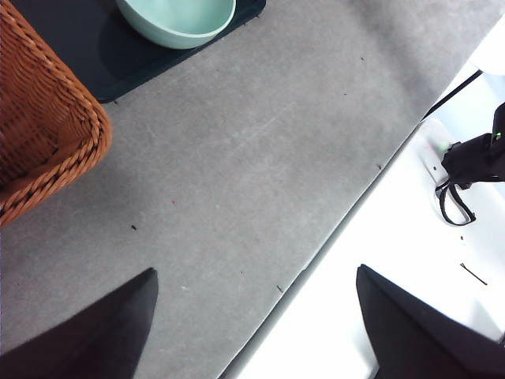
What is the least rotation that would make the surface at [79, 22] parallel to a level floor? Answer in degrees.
Around 2 deg
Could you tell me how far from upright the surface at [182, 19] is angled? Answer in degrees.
Around 64 deg
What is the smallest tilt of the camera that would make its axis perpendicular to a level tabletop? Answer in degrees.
Around 28 deg
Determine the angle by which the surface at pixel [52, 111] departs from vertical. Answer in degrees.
Around 24 deg
